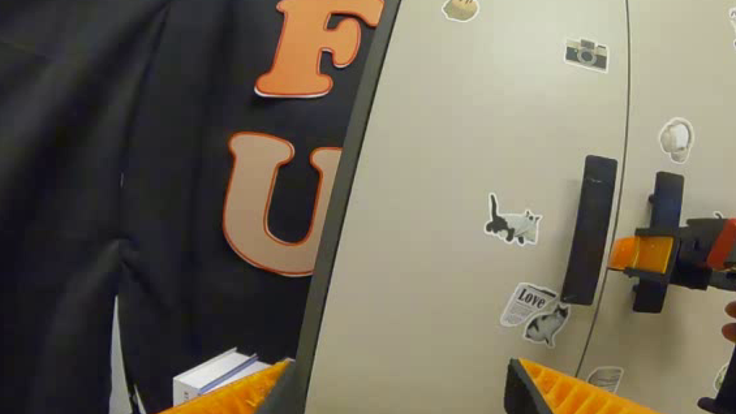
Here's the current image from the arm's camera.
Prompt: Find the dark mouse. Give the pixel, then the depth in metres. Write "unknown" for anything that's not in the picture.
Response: unknown

